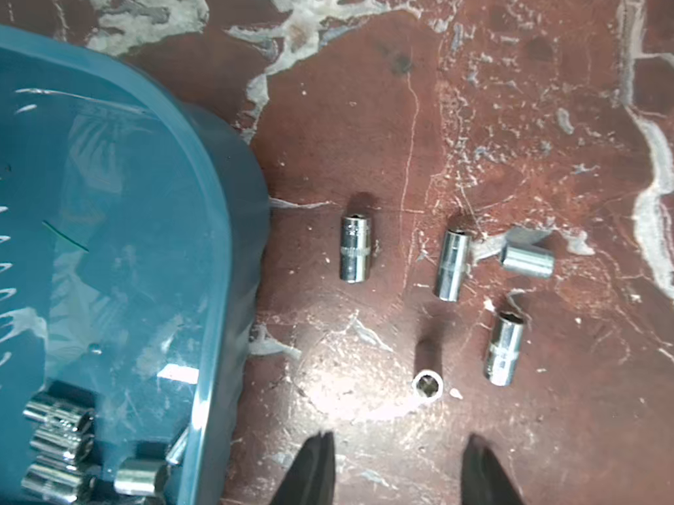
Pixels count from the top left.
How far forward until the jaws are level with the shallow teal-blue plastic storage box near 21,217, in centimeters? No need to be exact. 11 cm.
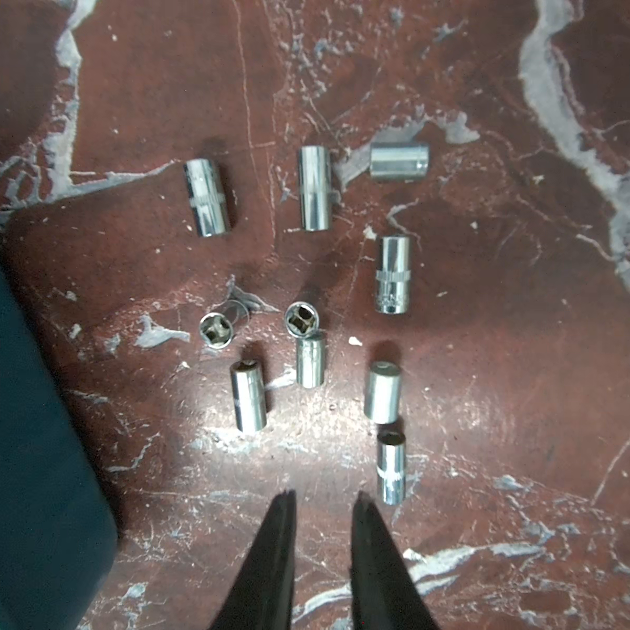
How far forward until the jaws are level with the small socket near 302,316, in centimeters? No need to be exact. 5 cm.
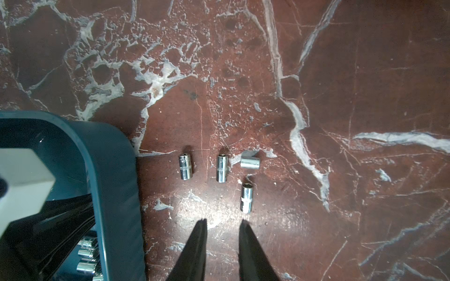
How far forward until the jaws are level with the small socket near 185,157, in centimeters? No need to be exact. 8 cm.
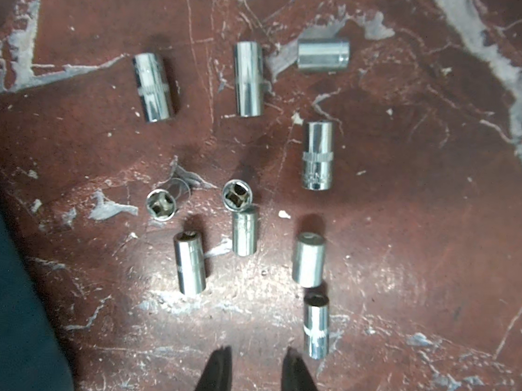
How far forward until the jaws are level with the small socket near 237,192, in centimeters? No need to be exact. 5 cm.
